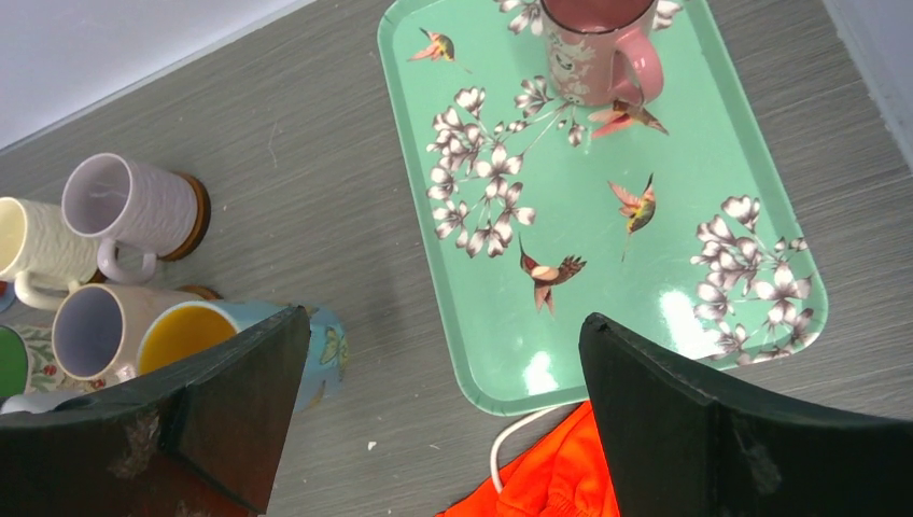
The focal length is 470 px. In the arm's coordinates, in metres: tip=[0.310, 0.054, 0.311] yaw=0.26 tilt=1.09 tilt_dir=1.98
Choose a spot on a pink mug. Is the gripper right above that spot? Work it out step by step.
Pink mug: pixel (587, 49)
Going straight down, the gripper lands at: (535, 344)
Offset right in the image ≈ 0.059 m
Offset up in the image ≈ 0.216 m
Image right, in the arm's axes = (cos(yaw), sin(yaw)) = (cos(0.26), sin(0.26)) = (0.966, 0.257)
Image up, in the arm's axes = (-sin(yaw), cos(yaw)) = (-0.257, 0.966)
Move = offset right × image right + offset up × image up = 0.059 × (0.966, 0.257) + 0.216 × (-0.257, 0.966) = (0.001, 0.224) m
Goal = tip + move = (0.310, 0.054) + (0.001, 0.224) = (0.311, 0.278) m
Distance to move = √(0.001² + 0.224²) = 0.224 m
Lined up (within 0.02 m)? 0.224 ≥ 0.02, so no
